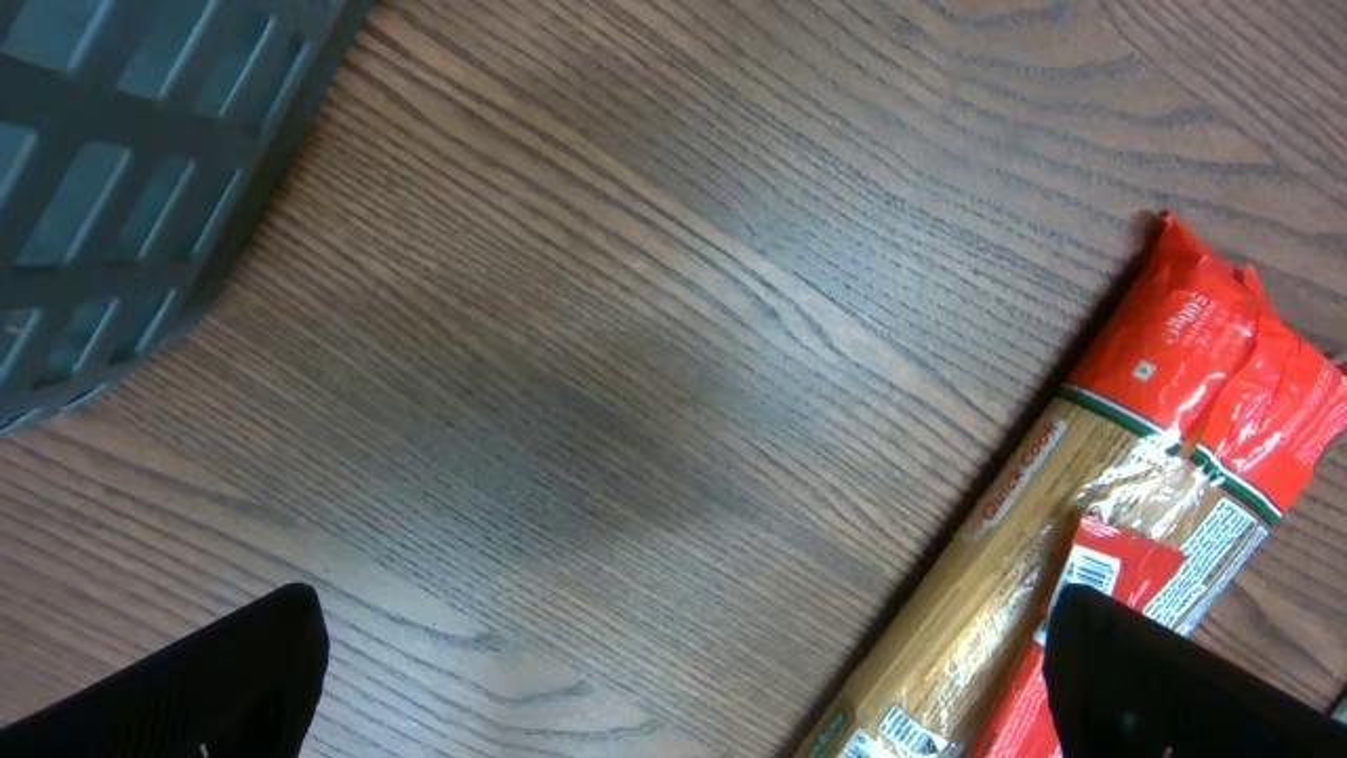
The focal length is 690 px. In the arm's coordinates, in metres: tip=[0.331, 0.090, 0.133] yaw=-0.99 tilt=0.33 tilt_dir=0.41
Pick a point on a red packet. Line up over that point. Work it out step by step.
Red packet: at (1120, 561)
Where the gripper would land: (650, 423)
Gap right in the image ≈ 0.143 m
Gap up in the image ≈ -0.035 m
Image right, in the arm's axes = (cos(yaw), sin(yaw)) = (cos(-0.99), sin(-0.99)) = (0.549, -0.836)
Image up, in the arm's axes = (-sin(yaw), cos(yaw)) = (0.836, 0.549)
Move = gap right * image right + gap up * image up = 0.143 * (0.549, -0.836) + (-0.035) * (0.836, 0.549) = (0.049, -0.139) m
Target = tip + move = (0.331, 0.090) + (0.049, -0.139) = (0.380, -0.049) m
Length of the move = sqrt(0.049^2 + (-0.139)^2) = 0.147 m
Lined up before the move (within 0.02 m)? 0.147 >= 0.02, so no
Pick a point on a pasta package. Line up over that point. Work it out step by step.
Pasta package: at (1190, 422)
Where the gripper would land: (650, 423)
Gap right in the image ≈ 0.166 m
Gap up in the image ≈ 0.007 m
Image right, in the arm's axes = (cos(yaw), sin(yaw)) = (cos(-0.99), sin(-0.99)) = (0.549, -0.836)
Image up, in the arm's axes = (-sin(yaw), cos(yaw)) = (0.836, 0.549)
Move = gap right * image right + gap up * image up = 0.166 * (0.549, -0.836) + 0.007 * (0.836, 0.549) = (0.097, -0.135) m
Target = tip + move = (0.331, 0.090) + (0.097, -0.135) = (0.428, -0.045) m
Length of the move = sqrt(0.097^2 + (-0.135)^2) = 0.166 m
Lined up before the move (within 0.02 m)? 0.166 >= 0.02, so no
